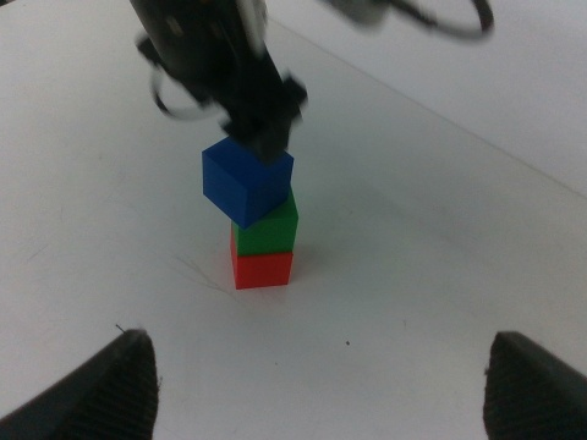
1. I'd like to know which is nearer the camera: pixel [47, 106] or pixel [305, 369].
pixel [305, 369]
2. Pixel [155, 326]: less than 300 mm from camera? Reply YES or NO.
NO
3. Pixel [508, 279] to pixel [47, 106], how far?
536 mm
4. For pixel [99, 226] and pixel [190, 126], whose distance to the camera is larger?
pixel [190, 126]
5. Pixel [508, 279] and pixel [119, 298]: which one is nearer to the camera?
pixel [119, 298]
